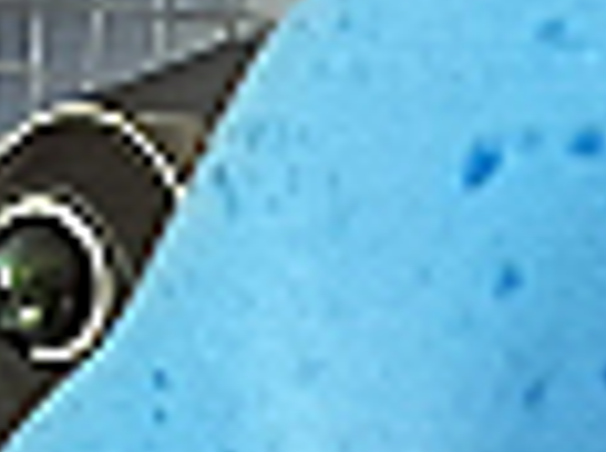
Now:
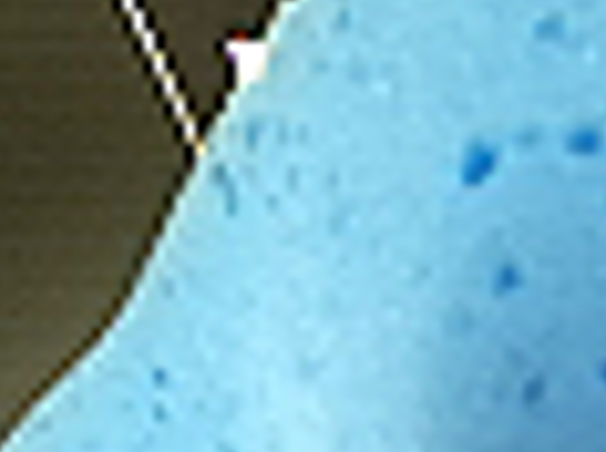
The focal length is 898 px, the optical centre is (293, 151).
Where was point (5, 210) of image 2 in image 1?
out of view
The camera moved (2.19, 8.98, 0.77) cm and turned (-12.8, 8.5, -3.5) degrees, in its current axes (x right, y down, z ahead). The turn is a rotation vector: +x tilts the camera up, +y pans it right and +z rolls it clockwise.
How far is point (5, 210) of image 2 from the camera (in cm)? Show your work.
In image 1: out of view, so can't triangulate
Estimated depth: about 26.7 cm
